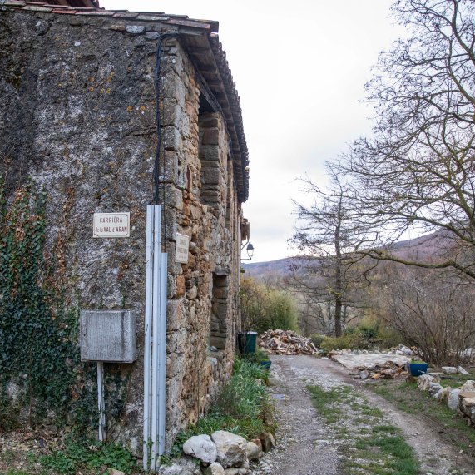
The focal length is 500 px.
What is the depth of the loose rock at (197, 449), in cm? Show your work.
Opposite edges: (182, 449), (217, 449)
Real size ≈ 33.6 cm
Size in pixels = 217 - 182 = 35 px
Distance = focal length × real size / size in pixels = 500 × 33.6 / 35 = 480.0 cm
